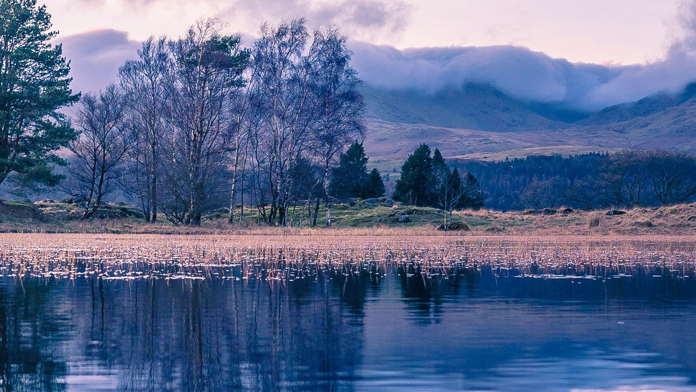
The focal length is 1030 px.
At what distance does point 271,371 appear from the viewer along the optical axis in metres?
11.3

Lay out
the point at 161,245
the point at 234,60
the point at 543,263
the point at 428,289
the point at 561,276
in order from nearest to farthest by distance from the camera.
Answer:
the point at 428,289 → the point at 561,276 → the point at 543,263 → the point at 161,245 → the point at 234,60

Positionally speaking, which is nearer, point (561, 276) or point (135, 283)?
point (135, 283)

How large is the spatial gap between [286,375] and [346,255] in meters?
30.5

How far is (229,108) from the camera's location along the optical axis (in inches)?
3105

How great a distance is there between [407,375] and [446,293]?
1141 cm

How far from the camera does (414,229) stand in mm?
79107

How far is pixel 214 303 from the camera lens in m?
19.2

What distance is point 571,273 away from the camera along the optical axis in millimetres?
30544

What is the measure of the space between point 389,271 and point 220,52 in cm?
4792

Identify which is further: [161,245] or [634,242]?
[634,242]

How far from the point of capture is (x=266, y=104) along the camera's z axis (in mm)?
75456

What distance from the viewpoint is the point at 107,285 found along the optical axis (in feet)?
76.3

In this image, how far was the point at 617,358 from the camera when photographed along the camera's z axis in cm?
1311

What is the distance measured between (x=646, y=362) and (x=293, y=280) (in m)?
14.0

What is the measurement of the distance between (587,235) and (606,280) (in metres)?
46.0

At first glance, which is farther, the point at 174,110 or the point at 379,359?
the point at 174,110

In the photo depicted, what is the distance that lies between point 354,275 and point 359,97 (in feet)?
163

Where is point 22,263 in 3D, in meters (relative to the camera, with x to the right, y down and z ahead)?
(-10.42, 2.16, 32.14)

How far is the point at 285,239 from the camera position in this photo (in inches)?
2379

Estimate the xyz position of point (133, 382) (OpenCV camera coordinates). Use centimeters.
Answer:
(-218, 190, 1035)

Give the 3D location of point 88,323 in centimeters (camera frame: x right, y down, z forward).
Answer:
(-395, 195, 1547)

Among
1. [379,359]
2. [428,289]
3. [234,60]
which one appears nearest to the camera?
[379,359]
